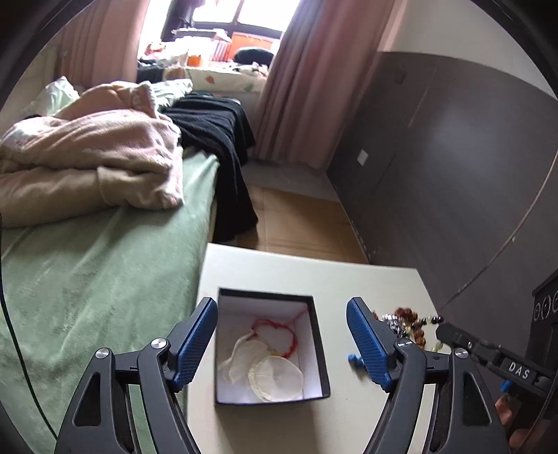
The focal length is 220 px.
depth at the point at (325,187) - 61.1 inches
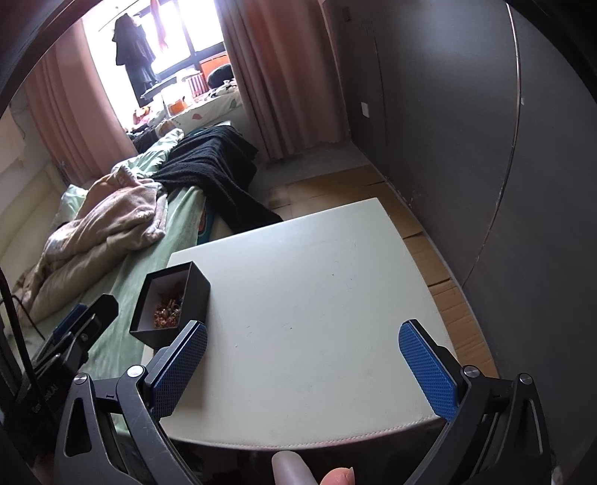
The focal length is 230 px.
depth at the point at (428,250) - 32.2 inches
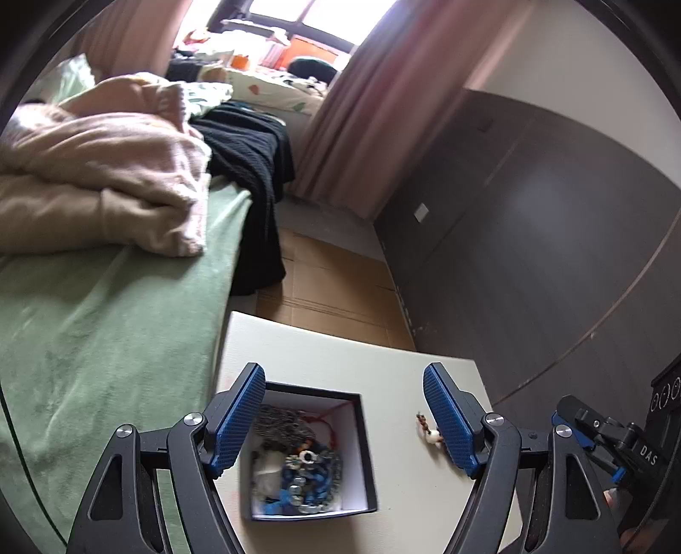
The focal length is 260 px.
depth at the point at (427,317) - 43.2 inches
